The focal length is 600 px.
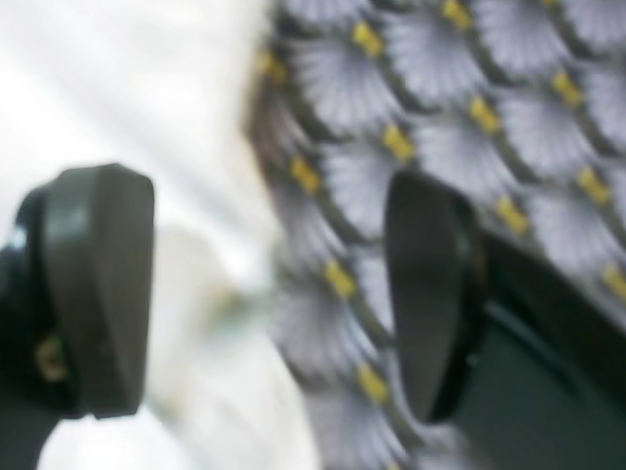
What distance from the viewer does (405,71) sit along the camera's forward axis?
165 millimetres

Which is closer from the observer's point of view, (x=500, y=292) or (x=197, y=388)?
(x=500, y=292)

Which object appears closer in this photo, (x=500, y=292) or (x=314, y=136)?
(x=500, y=292)

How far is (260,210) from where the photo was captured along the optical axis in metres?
0.15

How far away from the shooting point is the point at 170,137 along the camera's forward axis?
0.14 metres

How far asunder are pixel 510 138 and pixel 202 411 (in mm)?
112

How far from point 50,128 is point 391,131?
0.09 metres

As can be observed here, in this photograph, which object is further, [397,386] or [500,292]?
[397,386]

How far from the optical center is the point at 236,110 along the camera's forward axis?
0.15 meters

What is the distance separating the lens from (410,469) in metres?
0.16

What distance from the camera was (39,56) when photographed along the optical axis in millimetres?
138

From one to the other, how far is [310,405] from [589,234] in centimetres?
9.4

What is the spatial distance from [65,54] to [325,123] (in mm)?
66

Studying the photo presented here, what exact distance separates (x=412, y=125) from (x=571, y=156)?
4.9 centimetres

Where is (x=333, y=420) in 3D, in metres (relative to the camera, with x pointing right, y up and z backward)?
(0.005, -0.050, -0.158)

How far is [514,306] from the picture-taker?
0.265 ft

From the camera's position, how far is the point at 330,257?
0.521 feet

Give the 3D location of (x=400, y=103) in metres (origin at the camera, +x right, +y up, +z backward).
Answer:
(0.023, 0.035, -0.164)

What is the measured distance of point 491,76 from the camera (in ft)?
0.56

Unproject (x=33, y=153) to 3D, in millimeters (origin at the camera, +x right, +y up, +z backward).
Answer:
(-67, 19, -137)
